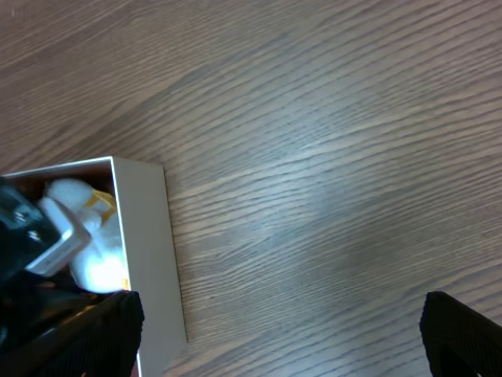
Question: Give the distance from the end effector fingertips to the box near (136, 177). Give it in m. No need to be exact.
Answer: 0.25

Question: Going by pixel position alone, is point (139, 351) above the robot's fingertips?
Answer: no

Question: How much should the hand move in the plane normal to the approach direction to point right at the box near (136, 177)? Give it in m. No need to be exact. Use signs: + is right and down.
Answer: (-0.13, 0.05)

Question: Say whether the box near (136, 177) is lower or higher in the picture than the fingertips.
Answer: higher

